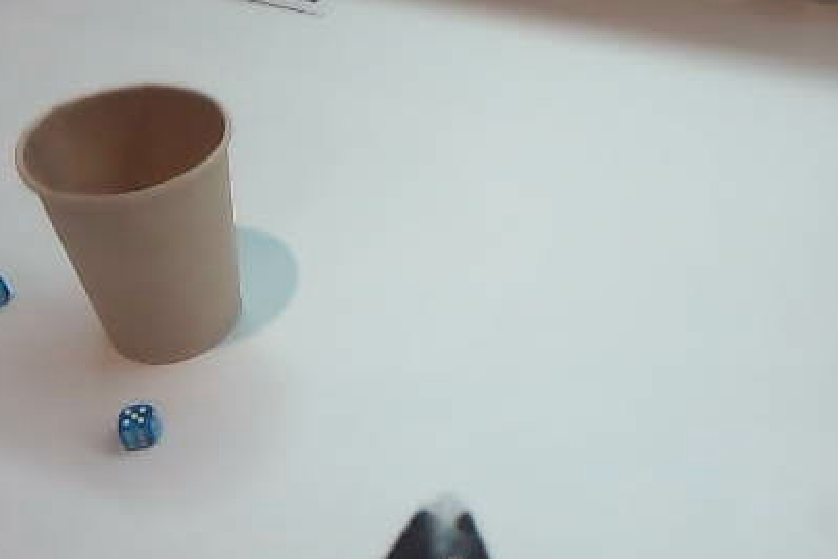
I'd like the real length of the tan paper cup, please. Measure in cm. Tell me briefly.
At its longest, the tan paper cup measures roughly 10.7 cm.

From this photo, how wide is the tan paper cup? Measure in cm. Tell me briefly.
The width across the tan paper cup works out to 6.0 cm.

